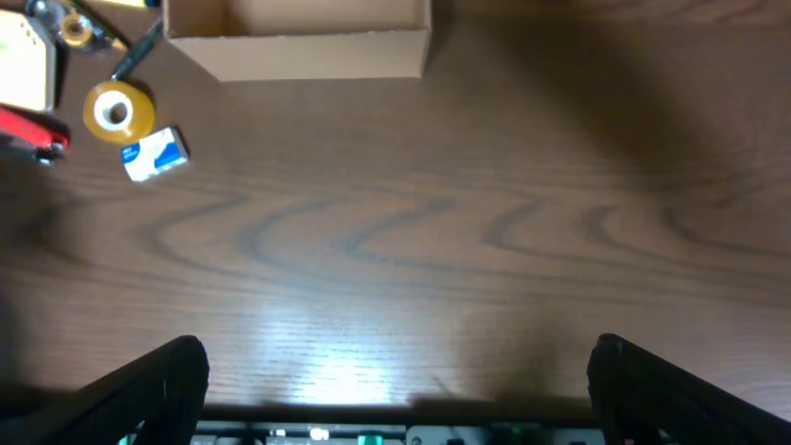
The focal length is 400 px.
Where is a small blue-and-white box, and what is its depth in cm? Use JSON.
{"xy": [155, 153], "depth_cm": 36.7}
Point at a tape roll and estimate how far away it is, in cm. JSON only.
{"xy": [119, 116], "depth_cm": 37.8}
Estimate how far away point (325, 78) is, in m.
0.381
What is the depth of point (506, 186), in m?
0.385
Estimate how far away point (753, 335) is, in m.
0.388
